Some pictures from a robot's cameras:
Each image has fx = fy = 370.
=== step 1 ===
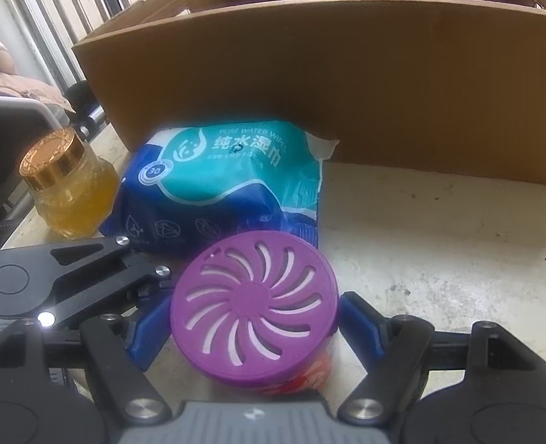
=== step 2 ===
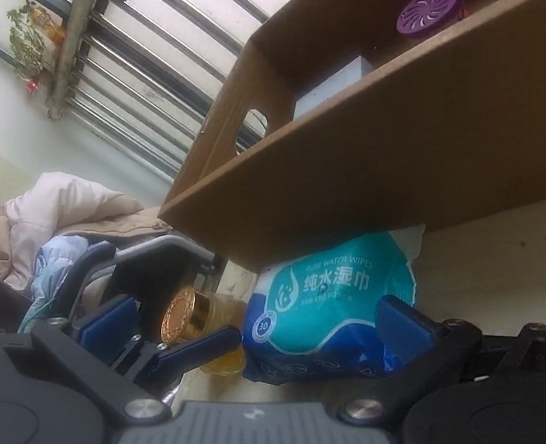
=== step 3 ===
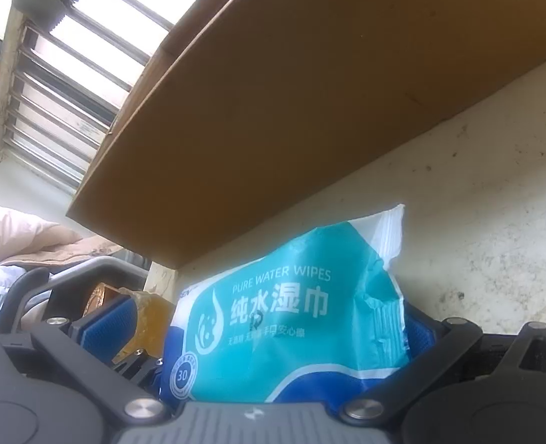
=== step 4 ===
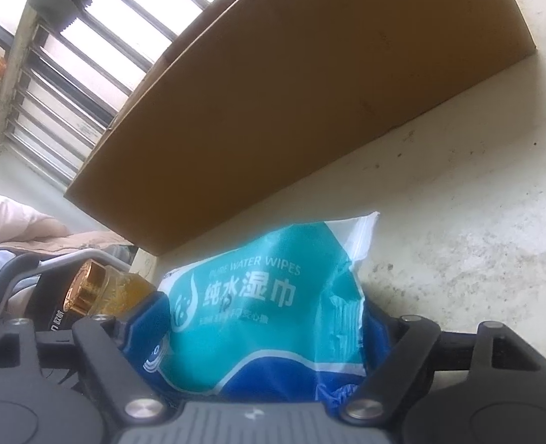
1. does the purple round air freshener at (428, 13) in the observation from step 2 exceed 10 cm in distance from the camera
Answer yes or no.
Yes.
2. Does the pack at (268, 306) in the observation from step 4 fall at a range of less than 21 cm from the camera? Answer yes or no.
Yes.
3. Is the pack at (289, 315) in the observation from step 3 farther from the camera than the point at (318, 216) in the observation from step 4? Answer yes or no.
No.
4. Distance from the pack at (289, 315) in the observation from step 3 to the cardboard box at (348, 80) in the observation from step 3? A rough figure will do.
13 cm.
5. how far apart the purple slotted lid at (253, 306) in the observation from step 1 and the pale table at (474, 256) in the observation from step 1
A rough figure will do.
16 cm.
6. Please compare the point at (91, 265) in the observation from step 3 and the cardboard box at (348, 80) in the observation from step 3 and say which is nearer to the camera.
The cardboard box at (348, 80) in the observation from step 3.
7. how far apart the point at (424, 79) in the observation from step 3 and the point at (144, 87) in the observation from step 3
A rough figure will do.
37 cm.
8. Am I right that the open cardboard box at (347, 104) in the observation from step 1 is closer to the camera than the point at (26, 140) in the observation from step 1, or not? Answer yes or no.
Yes.
